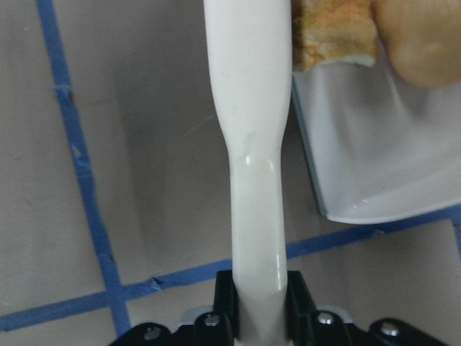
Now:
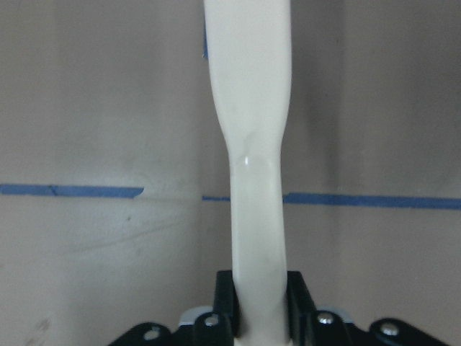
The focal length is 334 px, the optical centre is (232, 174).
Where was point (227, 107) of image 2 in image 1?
moved
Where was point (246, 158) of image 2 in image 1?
moved
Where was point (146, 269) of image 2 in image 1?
out of view
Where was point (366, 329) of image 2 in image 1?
on the gripper
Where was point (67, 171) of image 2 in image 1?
out of view
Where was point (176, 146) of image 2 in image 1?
out of view
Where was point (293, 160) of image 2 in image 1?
out of view
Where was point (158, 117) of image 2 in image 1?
out of view
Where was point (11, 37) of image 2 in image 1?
out of view
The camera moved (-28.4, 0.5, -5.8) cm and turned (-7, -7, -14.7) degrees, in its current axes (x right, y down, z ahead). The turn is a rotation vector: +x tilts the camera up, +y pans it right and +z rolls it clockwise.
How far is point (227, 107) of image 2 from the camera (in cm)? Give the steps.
Match in image 1: it moved, so can't triangulate
Depth by eye ≈ 14.9 cm
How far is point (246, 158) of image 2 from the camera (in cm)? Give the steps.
Match in image 1: it moved, so can't triangulate
Depth by eye ≈ 14.7 cm
